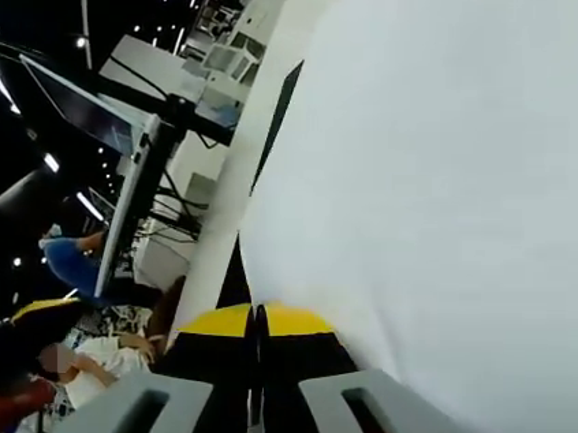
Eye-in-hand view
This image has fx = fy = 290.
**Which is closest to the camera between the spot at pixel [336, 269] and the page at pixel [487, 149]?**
the page at pixel [487, 149]

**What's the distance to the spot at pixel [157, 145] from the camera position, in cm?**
37.2 centimetres

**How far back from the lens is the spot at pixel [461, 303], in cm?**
7.0 centimetres

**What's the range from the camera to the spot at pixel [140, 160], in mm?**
329 millimetres

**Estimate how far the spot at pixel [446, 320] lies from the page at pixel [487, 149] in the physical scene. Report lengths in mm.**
54 millimetres

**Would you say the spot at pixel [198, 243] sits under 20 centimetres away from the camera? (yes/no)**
no

